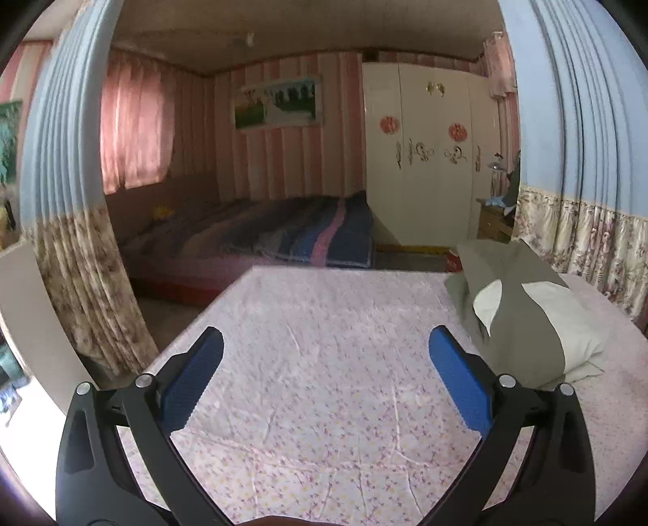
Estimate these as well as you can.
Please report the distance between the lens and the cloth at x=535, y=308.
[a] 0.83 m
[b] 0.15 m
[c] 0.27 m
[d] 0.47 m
[c] 0.27 m
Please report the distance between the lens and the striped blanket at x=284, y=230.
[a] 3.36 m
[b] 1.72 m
[b] 1.72 m
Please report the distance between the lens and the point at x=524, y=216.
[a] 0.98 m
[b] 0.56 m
[b] 0.56 m
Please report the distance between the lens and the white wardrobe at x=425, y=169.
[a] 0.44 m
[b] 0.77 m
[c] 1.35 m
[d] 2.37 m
[d] 2.37 m
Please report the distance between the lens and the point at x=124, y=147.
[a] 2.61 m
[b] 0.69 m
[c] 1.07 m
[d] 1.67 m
[d] 1.67 m
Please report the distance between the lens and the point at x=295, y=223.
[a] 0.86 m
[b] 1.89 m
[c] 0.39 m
[b] 1.89 m
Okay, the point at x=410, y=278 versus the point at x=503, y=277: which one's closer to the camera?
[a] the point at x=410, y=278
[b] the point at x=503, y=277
[b] the point at x=503, y=277
